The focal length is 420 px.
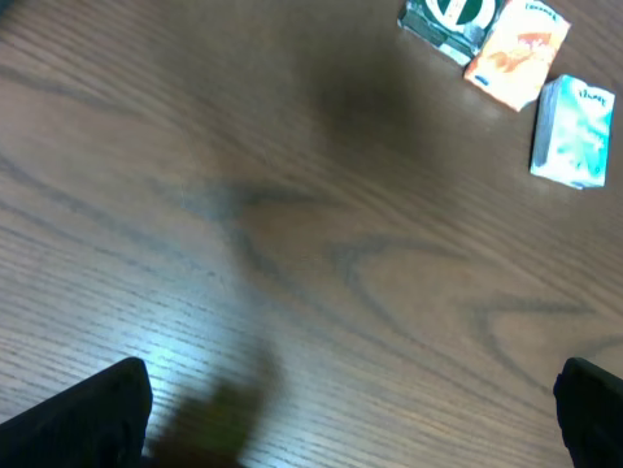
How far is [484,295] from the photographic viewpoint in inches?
11.86

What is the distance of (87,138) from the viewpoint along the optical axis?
26.4 centimetres

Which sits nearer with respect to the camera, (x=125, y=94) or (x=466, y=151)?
(x=125, y=94)

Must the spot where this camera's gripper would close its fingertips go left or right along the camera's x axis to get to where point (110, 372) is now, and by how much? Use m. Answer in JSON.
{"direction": "left", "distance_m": 0.048}

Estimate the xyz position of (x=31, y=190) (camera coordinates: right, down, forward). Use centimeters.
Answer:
(-16.1, -2.5, 25.7)

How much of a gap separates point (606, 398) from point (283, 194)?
228 millimetres

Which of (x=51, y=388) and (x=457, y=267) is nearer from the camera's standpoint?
(x=51, y=388)

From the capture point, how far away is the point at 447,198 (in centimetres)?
30.1

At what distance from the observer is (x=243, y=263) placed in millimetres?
274

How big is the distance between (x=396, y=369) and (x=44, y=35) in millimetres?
304

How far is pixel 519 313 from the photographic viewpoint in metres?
0.30

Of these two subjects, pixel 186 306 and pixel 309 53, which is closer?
pixel 186 306

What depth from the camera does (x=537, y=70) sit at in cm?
29.1

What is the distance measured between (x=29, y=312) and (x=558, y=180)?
367 millimetres

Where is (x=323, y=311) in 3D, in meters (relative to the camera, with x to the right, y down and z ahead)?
(0.009, 0.051, 0.280)

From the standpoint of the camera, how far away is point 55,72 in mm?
263

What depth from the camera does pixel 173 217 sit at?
10.57 inches

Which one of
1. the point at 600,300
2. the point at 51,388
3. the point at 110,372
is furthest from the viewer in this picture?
the point at 600,300

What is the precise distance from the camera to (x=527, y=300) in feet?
1.01

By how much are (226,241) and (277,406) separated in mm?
110

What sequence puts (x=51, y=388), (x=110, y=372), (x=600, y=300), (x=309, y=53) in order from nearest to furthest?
(x=110, y=372), (x=51, y=388), (x=309, y=53), (x=600, y=300)

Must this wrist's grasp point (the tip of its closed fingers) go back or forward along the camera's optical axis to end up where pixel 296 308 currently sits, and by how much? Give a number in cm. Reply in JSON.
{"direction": "forward", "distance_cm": 18.3}

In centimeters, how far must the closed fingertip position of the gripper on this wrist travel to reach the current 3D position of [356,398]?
20.2

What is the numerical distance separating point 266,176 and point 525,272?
0.673ft

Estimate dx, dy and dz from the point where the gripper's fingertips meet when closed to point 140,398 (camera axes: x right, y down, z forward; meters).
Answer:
(-0.046, 0.003, 0.003)

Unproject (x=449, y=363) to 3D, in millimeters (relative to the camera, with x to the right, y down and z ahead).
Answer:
(99, 92, 293)

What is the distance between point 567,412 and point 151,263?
0.773 feet
